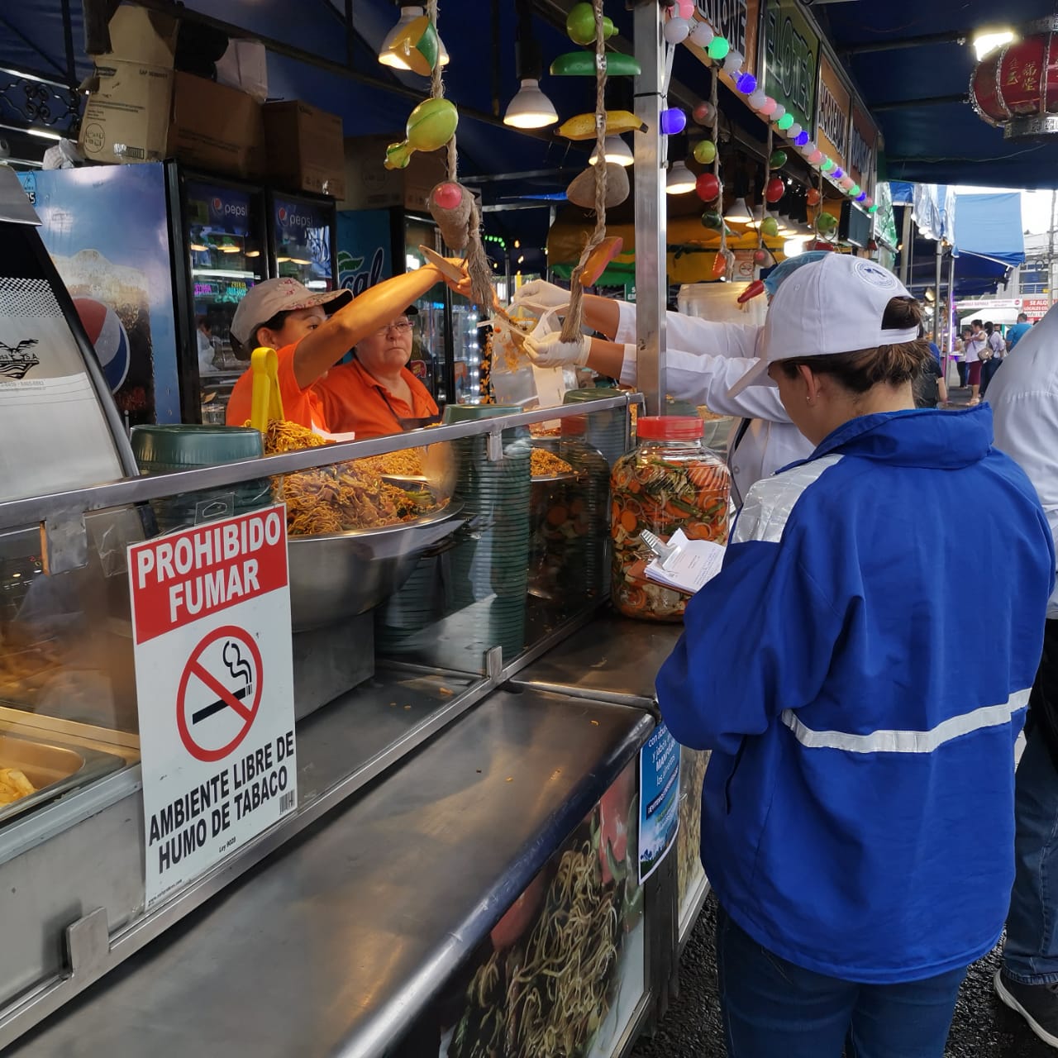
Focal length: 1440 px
[request] If I'm looking through this camera, how far away is the white baseball cap near (827, 316), in m?
[reply] Roughly 1.91 metres from the viewpoint.
[request] Give me the direct distance from the white baseball cap near (827, 316) to the beige cap near (279, 302). Report lengths in m.
[reply] It's about 1.57 metres.
[request] Can you tell how far the beige cap near (279, 302) is from the camera, in m?
[reply] Roughly 3.14 metres.
[request] distance camera the glass jar near (664, 509)
Report lengths in m.
[reply] Roughly 2.46 metres from the viewpoint.
[request] What's the camera depth reading for point (676, 507), in m?
[reply] It's about 2.46 metres away.
[request] Would point (145, 311) be more than 7.4 metres from the camera in this shot? (yes/no)
[reply] No.
